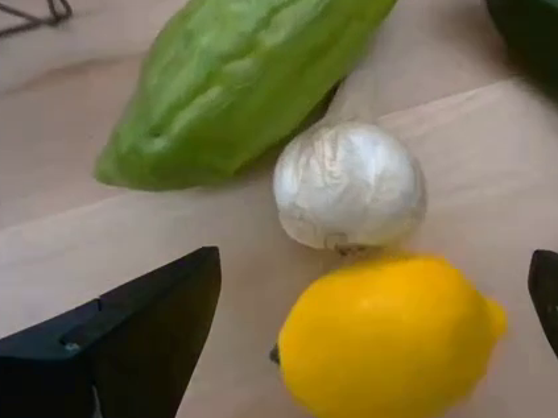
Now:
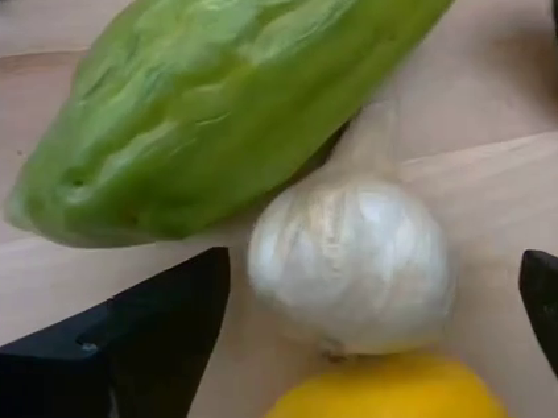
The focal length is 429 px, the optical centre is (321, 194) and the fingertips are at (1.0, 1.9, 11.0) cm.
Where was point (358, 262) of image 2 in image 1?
[351, 172]
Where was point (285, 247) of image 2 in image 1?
[299, 168]
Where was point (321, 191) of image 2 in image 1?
[321, 131]
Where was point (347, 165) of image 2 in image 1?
[339, 114]
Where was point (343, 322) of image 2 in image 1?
[344, 214]
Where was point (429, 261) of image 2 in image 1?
[401, 170]
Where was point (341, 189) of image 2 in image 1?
[335, 128]
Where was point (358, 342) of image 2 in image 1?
[356, 229]
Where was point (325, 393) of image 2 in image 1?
[336, 280]
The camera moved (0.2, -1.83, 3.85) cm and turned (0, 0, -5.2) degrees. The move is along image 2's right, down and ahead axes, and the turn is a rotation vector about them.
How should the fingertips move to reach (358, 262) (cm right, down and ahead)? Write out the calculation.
In image 1: (351, 172)
Lens distortion: small
Without the rotation = (351, 172) rotated by (0, 0, 5.2) degrees = (353, 175)
Parallax in y = 175 − 262 = -87 px
Pixels from centre = 175 − 194 = -19 px
Depth = (focal length × move down − pixels from centre × move ahead) / parallax = (429 × (-1.83) − (-19) × 3.85) / (-87) = (-785.07 − (-73.15)) / (-87) = -711.92 / (-87) = 8.2 cm
Right of the camera = (x − centre x) × depth / focal length = (358 − 321) × 8.2 / 429 = 0.7 cm
Down from the camera = (y − centre y) × depth / focal length = (262 − 194) × 8.2 / 429 = 1.3 cm
Offset = (right, down, depth) − fingertips = (0.7, 1.3, 8.2) − (1.0, 1.9, 11.0) = (-0.3, -0.6, -2.8) cm
Would closing now pinch that exact spot? maybe
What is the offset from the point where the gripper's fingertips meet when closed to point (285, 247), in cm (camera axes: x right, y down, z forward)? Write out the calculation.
In image 1: (299, 168)
Lens distortion: small
Without the rotation = (299, 168) rotated by (0, 0, 5.2) degrees = (301, 166)
Parallax in y = 166 − 247 = -81 px
Pixels from centre = 166 − 194 = -28 px
Depth = (focal length × move down − pixels from centre × move ahead) / parallax = (429 × (-1.83) − (-28) × 3.85) / (-81) = (-785.07 − (-107.8)) / (-81) = -677.27 / (-81) = 8.4 cm
Right of the camera = (x − centre x) × depth / focal length = (285 − 321) × 8.4 / 429 = -0.7 cm
Down from the camera = (y − centre y) × depth / focal length = (247 − 194) × 8.4 / 429 = 1.0 cm
Offset = (right, down, depth) − fingertips = (-0.7, 1.0, 8.4) − (1.0, 1.9, 11.0) = (-1.7, -0.9, -2.6) cm
Would closing now pinch that exact spot? maybe
